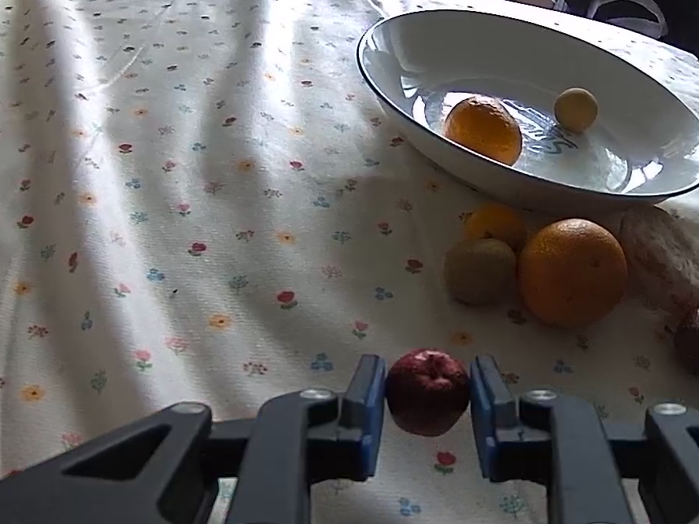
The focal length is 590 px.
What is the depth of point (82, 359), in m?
0.17
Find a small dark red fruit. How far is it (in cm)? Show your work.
Position in the image: (428, 392)
Edges: (427, 349), (427, 437)
Size in pixels = 437 - 349 = 88 px
True size ~ 2.1 cm
Distance from the camera = focal length * true size / size in pixels = 590 * 2.1 / 88 = 14.1 cm
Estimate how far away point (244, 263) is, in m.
0.22
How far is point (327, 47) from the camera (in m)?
0.38
